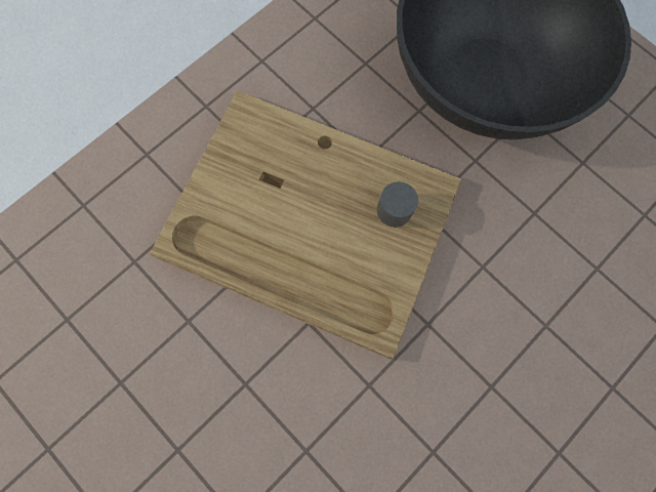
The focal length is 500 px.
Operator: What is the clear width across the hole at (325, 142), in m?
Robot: 0.009 m
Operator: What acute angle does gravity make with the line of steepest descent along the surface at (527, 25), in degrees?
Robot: 52 degrees
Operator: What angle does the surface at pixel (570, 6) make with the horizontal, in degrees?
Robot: 60 degrees
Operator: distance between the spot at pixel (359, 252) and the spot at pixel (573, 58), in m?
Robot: 0.175 m
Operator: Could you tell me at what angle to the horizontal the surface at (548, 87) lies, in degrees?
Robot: 38 degrees
